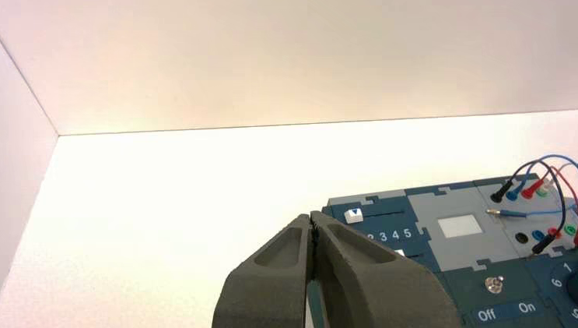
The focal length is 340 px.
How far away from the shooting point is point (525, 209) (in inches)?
16.39

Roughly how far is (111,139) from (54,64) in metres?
0.13

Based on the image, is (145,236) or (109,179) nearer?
(145,236)

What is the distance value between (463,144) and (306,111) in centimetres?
27.5

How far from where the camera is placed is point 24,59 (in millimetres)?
436

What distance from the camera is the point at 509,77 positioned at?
575 millimetres

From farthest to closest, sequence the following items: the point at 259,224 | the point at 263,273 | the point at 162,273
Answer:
the point at 259,224 > the point at 162,273 > the point at 263,273

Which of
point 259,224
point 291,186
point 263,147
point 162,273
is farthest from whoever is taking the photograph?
point 263,147

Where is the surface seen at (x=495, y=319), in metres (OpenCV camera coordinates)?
(0.206, 0.155, 0.331)

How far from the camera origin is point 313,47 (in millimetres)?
480

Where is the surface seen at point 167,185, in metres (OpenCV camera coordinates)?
(-0.175, 0.030, 0.485)

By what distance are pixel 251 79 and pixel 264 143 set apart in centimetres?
10.4

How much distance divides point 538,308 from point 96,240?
1.686 feet

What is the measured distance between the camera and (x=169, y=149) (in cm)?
52.6

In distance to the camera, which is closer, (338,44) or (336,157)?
(338,44)

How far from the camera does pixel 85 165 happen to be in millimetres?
498

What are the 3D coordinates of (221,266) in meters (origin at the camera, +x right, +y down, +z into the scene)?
(-0.085, 0.129, 0.420)

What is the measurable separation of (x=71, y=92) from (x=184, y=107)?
157mm

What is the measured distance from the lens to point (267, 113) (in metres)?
0.56

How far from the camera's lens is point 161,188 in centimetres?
48.2

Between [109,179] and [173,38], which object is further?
[109,179]

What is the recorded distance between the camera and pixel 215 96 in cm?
51.5

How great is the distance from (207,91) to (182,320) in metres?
0.32
